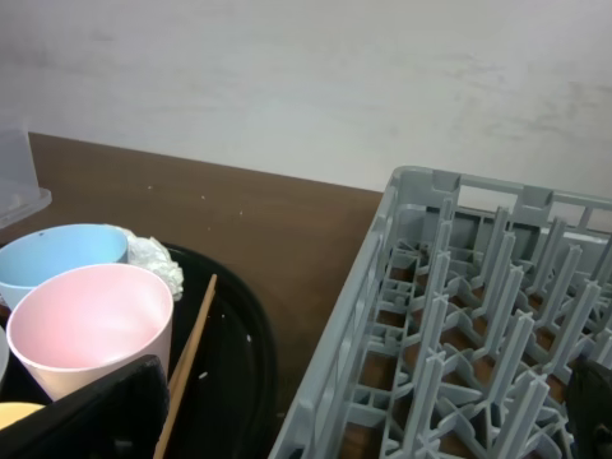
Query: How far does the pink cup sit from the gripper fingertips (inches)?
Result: 9.3 inches
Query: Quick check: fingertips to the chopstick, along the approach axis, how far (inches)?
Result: 6.2 inches
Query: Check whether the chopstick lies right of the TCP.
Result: no
